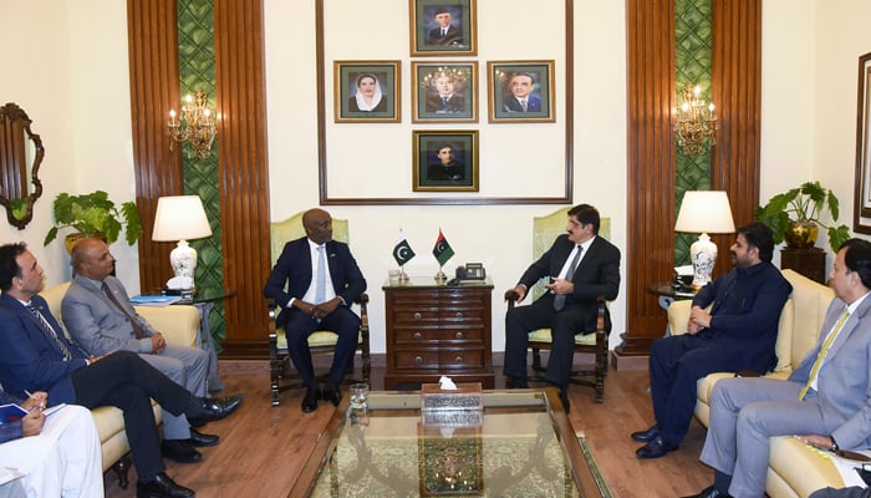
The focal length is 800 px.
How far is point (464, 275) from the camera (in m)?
6.059
